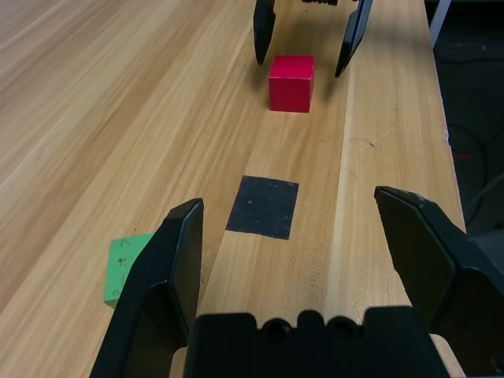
If y coordinates were measured upward from the bottom edge of the photo, which of the green block near (127, 248) or the red block near (291, 74) would have the larger y?
Answer:
The red block
In a top-to-bottom list of what's in the photo, would the red block near (291, 74) be placed ahead of the green block near (127, 248)?
Answer:
Yes
If the red block near (291, 74) gets picked up only if it is not closer to the camera than the green block near (127, 248), does the red block near (291, 74) get picked up?
Answer:
Yes
If the red block near (291, 74) had been mistakenly moved to exactly where the green block near (127, 248) is, which way would it need to go back in the image, right or left?
Answer:
Right
Suppose a light puff of air blows the red block near (291, 74) slightly toward the camera's right. Do the red block near (291, 74) and the green block near (127, 248) end up further apart or closer together?
Answer:
Further apart
